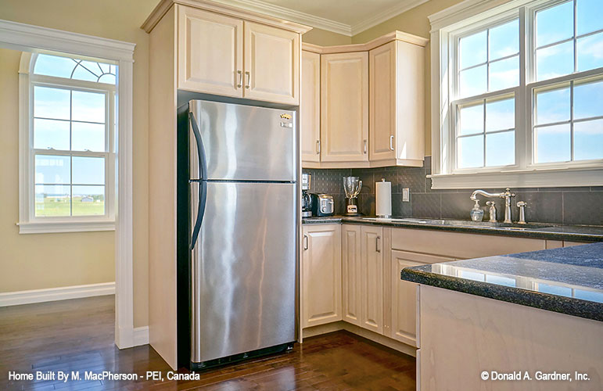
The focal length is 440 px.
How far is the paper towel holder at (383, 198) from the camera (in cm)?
363.1
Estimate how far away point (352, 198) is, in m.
3.967
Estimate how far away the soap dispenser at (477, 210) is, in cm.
302.3
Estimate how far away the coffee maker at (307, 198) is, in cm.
367.0
